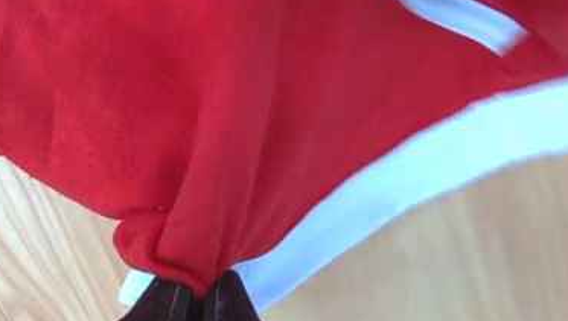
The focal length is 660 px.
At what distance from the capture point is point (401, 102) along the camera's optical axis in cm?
16.8

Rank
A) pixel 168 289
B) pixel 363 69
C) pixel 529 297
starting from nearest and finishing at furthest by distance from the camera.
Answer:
1. pixel 168 289
2. pixel 363 69
3. pixel 529 297

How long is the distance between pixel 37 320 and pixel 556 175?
0.17 metres

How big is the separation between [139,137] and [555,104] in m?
0.11

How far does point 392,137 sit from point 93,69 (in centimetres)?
7.7

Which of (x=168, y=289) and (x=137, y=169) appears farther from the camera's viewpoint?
(x=137, y=169)

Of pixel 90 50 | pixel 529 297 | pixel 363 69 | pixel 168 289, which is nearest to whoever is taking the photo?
pixel 168 289

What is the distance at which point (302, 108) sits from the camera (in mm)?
150

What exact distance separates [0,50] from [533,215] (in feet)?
0.53

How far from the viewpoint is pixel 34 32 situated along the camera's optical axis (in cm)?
13.4

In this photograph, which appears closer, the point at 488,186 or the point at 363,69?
the point at 363,69

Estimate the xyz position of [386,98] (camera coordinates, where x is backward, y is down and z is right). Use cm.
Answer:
(-16.5, -1.5, 2.5)

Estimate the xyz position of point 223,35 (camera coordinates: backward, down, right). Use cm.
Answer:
(-13.7, -2.6, -1.3)

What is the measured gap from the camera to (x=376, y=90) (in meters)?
0.16

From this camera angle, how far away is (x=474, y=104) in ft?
0.58

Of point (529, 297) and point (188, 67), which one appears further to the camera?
point (529, 297)

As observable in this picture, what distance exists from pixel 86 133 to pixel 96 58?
0.02m

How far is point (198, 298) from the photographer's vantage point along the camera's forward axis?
0.12 m

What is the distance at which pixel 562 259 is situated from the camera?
0.22 meters

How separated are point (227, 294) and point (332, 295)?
0.341ft

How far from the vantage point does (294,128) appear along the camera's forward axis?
14.9cm

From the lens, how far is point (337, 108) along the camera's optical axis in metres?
0.16

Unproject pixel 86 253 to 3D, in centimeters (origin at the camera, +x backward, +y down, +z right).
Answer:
(-19.8, 2.9, -6.2)
